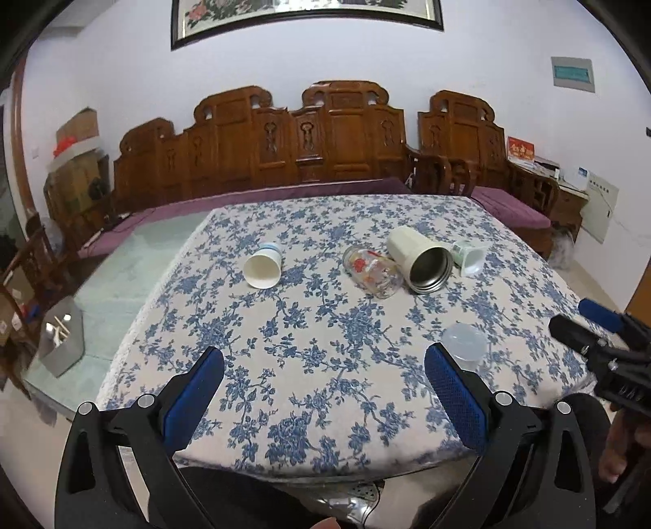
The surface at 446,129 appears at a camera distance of 1267 millimetres.
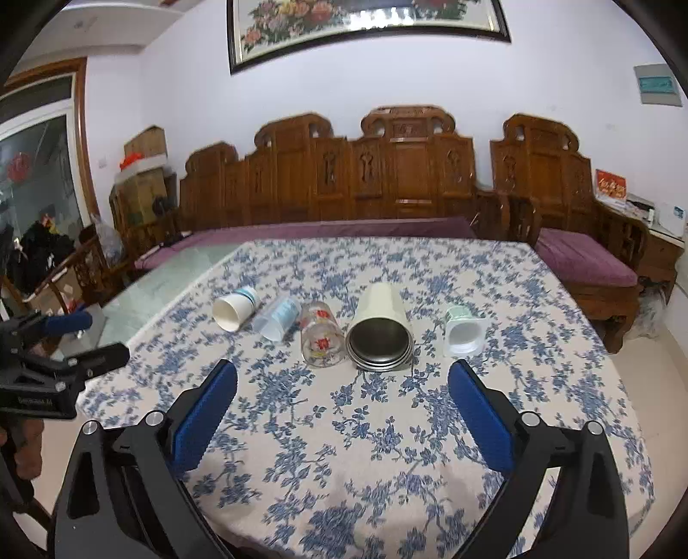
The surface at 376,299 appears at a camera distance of 378 millimetres.
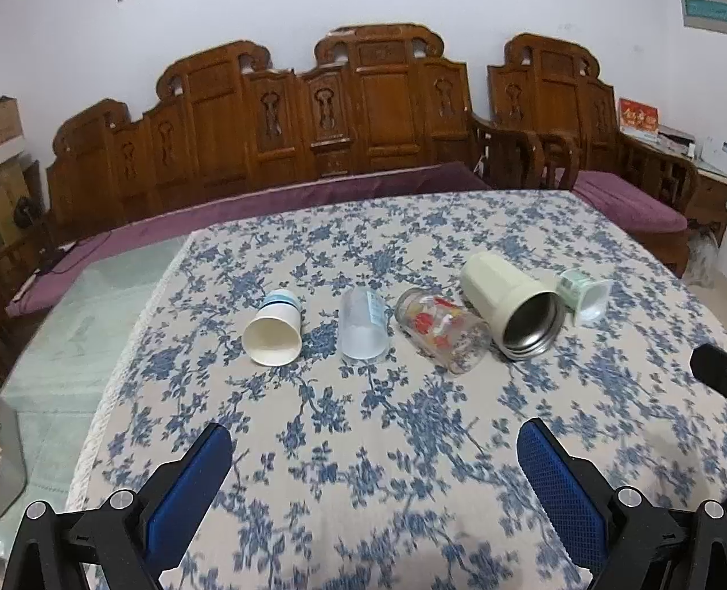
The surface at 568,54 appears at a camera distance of 1144 millimetres.
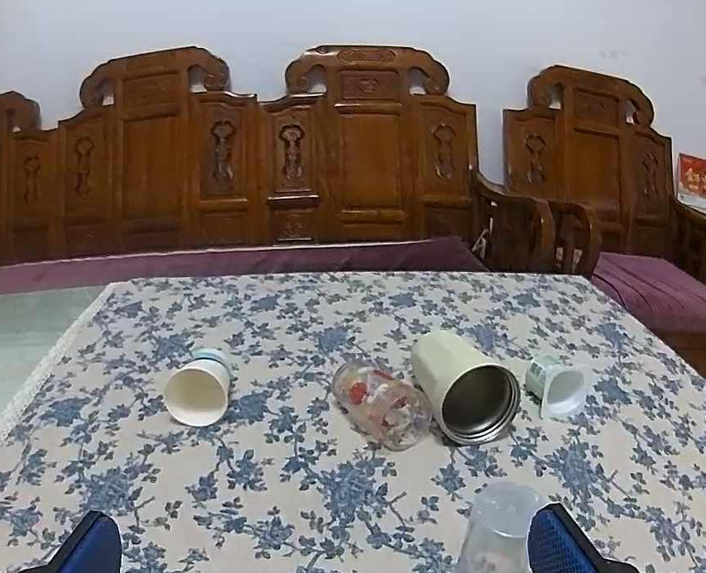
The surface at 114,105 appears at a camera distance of 1503 millimetres.
